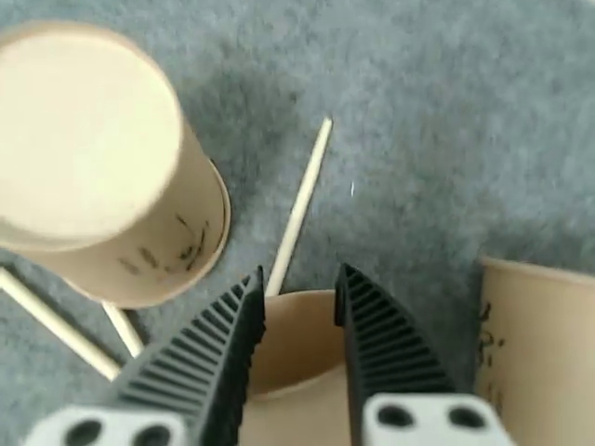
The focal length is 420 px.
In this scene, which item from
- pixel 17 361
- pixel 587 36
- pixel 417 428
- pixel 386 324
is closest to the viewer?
pixel 417 428

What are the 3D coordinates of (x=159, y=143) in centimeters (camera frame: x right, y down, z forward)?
(-2.7, -1.6, 8.4)

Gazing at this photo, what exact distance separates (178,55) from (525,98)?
154 millimetres

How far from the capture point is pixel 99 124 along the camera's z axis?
82 millimetres

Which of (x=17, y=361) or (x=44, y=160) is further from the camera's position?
(x=17, y=361)

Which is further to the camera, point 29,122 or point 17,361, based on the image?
point 17,361

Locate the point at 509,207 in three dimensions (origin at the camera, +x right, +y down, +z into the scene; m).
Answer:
(0.094, -0.007, 0.186)

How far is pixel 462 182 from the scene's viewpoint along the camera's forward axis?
18.4cm

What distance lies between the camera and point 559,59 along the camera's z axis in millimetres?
196

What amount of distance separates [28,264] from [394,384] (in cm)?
14.3

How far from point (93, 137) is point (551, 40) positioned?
20.7 centimetres

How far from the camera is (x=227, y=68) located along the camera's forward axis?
17.4 centimetres

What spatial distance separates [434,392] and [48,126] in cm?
9.0

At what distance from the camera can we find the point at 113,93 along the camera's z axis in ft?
0.274

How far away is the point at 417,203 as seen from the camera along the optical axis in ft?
0.593

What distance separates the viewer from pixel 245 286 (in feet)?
0.397

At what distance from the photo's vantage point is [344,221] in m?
0.176
